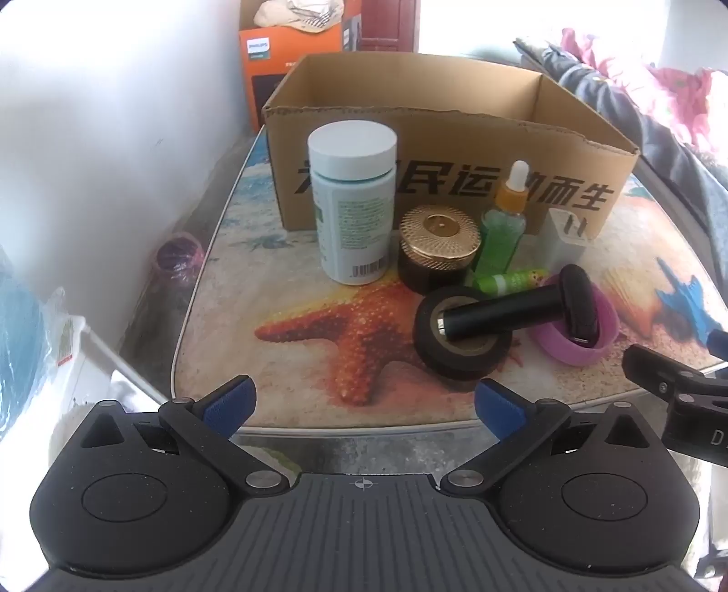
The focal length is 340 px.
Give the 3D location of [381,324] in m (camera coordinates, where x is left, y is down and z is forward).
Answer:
(-0.011, 0.015, 0.219)

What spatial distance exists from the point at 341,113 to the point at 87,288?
0.73 meters

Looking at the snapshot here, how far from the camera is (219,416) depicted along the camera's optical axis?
0.324ft

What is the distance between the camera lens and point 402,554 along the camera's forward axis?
0.04 m

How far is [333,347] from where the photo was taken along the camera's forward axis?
208 mm

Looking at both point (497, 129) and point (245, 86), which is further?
point (245, 86)

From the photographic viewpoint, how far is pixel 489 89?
33.9 centimetres

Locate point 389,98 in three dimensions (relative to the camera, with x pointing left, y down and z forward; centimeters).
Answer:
(-2.9, -24.1, 35.7)

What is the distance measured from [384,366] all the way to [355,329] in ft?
0.10

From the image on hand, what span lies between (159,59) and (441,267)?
1.03 meters

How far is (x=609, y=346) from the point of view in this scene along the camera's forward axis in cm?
18.1

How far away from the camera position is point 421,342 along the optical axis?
19.7 centimetres

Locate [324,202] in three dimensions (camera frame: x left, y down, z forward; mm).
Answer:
(23, -55, 187)

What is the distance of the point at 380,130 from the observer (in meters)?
0.18

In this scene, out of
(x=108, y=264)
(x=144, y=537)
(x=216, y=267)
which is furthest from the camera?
(x=108, y=264)

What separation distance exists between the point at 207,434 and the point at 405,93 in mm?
404

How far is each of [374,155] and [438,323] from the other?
0.10 metres

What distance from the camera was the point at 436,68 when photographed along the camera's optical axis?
32.4cm

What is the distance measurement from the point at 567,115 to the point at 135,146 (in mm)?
934

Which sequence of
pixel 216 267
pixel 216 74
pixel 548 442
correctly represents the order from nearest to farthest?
pixel 548 442
pixel 216 267
pixel 216 74

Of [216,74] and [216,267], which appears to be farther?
[216,74]

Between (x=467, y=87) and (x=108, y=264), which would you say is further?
(x=108, y=264)

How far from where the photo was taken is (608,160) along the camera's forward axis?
0.20 metres
